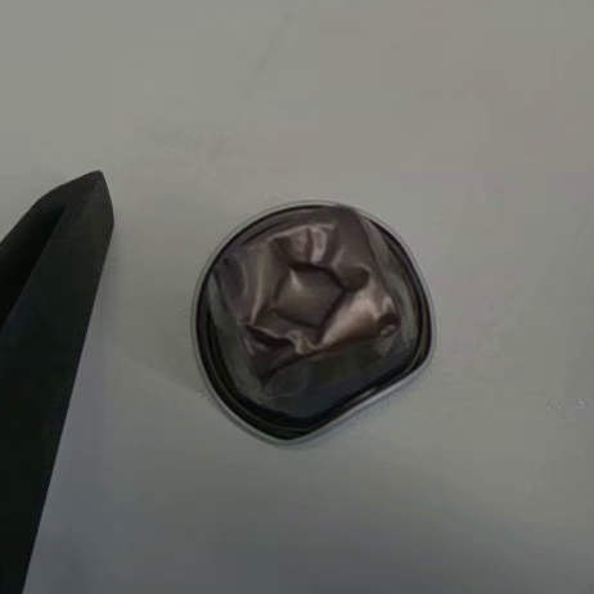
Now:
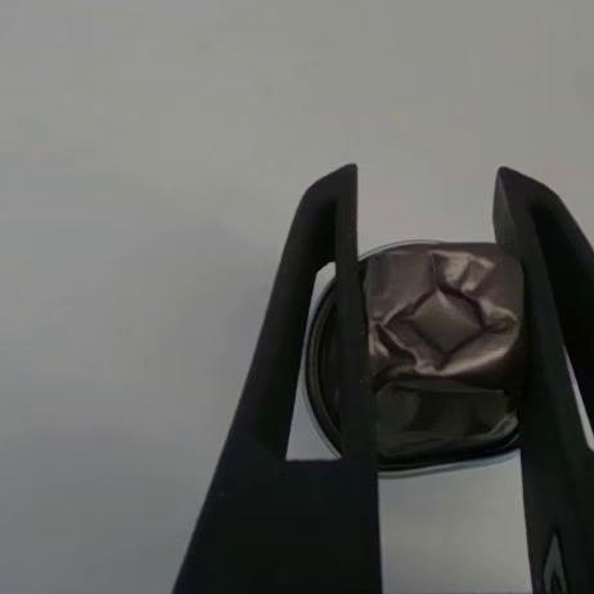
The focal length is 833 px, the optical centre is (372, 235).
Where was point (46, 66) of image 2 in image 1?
out of view
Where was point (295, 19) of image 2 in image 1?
out of view
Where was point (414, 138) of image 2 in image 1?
out of view
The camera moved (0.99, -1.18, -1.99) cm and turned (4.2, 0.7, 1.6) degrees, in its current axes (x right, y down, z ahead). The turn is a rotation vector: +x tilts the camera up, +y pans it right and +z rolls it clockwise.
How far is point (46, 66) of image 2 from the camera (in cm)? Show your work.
In image 1: out of view, so can't triangulate
Estimated depth ≈ 16.9 cm
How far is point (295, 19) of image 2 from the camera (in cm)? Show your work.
In image 1: out of view, so can't triangulate
Estimated depth ≈ 17.5 cm
